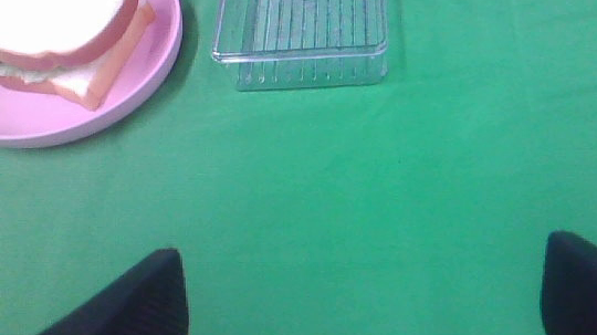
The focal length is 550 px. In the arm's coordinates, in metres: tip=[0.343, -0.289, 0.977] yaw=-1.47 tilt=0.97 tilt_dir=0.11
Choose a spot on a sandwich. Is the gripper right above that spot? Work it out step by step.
Sandwich: pixel (67, 24)
Going straight down, the gripper lands: below the picture
Error right in the picture ~ -0.214 m
Error up in the picture ~ 0.273 m
Picture right, in the arm's axes = (cos(yaw), sin(yaw)) = (cos(-1.47), sin(-1.47)) = (0.101, -0.995)
Picture up, in the arm's axes = (-sin(yaw), cos(yaw)) = (0.995, 0.101)
Move = error right * picture right + error up * picture up = -0.214 * (0.101, -0.995) + 0.273 * (0.995, 0.101) = (0.250, 0.241) m
New position = tip + move = (0.343, -0.289) + (0.250, 0.241) = (0.593, -0.048) m
Distance to move = sqrt(0.250**2 + 0.241**2) = 0.347 m
Lined up (within 0.02 m)? 0.347 >= 0.02, so no
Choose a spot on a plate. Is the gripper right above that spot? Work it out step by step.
Plate: pixel (143, 66)
Going straight down, the gripper lands: below the picture
Error right in the picture ~ -0.164 m
Error up in the picture ~ 0.259 m
Picture right, in the arm's axes = (cos(yaw), sin(yaw)) = (cos(-1.47), sin(-1.47)) = (0.101, -0.995)
Picture up, in the arm's axes = (-sin(yaw), cos(yaw)) = (0.995, 0.101)
Move = error right * picture right + error up * picture up = -0.164 * (0.101, -0.995) + 0.259 * (0.995, 0.101) = (0.241, 0.189) m
New position = tip + move = (0.343, -0.289) + (0.241, 0.189) = (0.584, -0.100) m
Distance to move = sqrt(0.241**2 + 0.189**2) = 0.306 m
Lined up (within 0.02 m)? 0.306 >= 0.02, so no
